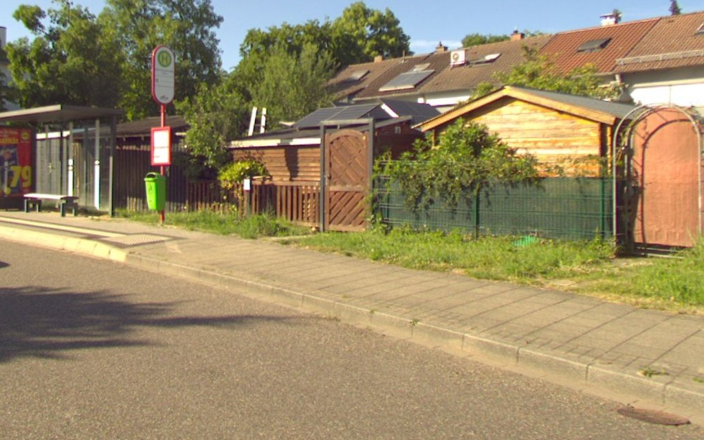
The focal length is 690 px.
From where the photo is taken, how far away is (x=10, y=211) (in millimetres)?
16555

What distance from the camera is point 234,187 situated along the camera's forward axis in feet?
47.6

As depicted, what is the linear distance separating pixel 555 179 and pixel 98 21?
117 feet

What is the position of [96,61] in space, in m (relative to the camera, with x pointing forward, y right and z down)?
(34.78, -13.69, -8.22)

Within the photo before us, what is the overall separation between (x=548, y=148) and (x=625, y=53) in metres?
22.8

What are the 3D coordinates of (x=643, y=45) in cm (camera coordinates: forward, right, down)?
(3198, 1255, -751)

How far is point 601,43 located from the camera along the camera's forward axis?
3380 centimetres

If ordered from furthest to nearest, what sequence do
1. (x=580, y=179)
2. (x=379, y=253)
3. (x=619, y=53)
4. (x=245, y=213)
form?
(x=619, y=53) → (x=245, y=213) → (x=580, y=179) → (x=379, y=253)

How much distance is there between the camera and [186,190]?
610 inches

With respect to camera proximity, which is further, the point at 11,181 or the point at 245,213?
the point at 11,181

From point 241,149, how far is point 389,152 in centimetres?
403

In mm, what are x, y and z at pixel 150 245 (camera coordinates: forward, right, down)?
(10624, -3196, 410)

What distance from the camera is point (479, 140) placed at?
1233cm

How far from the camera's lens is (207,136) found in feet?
47.5

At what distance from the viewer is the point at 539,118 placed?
11667 mm

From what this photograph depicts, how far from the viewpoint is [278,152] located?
1434cm

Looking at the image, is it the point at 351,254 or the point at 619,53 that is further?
the point at 619,53

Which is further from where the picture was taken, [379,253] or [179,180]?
[179,180]

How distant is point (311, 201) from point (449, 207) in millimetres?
3163

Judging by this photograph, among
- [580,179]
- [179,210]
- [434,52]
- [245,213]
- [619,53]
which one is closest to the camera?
[580,179]

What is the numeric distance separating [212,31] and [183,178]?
28.6 metres

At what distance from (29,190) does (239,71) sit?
32.9 m

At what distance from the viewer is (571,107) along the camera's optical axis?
11133 millimetres
